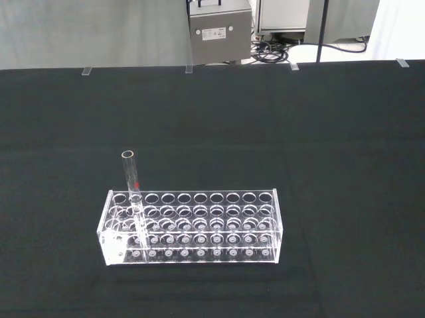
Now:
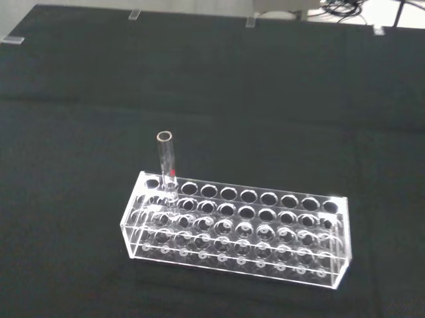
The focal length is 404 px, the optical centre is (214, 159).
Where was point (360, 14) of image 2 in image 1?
[286, 59]
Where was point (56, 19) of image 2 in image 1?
[16, 82]
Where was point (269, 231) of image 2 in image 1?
[220, 225]
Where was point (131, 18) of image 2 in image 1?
[84, 75]
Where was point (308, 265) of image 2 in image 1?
[254, 246]
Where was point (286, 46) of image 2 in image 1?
[220, 86]
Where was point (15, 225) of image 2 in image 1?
[1, 252]
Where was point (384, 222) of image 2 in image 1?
[311, 209]
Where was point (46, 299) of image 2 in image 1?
[37, 306]
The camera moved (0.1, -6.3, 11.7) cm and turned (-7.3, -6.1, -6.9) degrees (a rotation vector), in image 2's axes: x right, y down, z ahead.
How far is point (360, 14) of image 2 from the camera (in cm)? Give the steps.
In image 1: (286, 59)
Lens distortion: small
Without the rotation = (286, 59) rotated by (7.3, 6.1, 6.9) degrees = (351, 12)
Parallax in x = 351 - 360 = -9 px, too small to triangulate
Depth by eye ≈ 227.0 cm
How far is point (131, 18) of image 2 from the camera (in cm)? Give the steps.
In image 1: (84, 75)
Lens distortion: small
Without the rotation = (84, 75) rotated by (7.3, 6.1, 6.9) degrees = (140, 10)
Parallax in x = 140 - 131 = 9 px, too small to triangulate
Depth by eye ≈ 90.4 cm
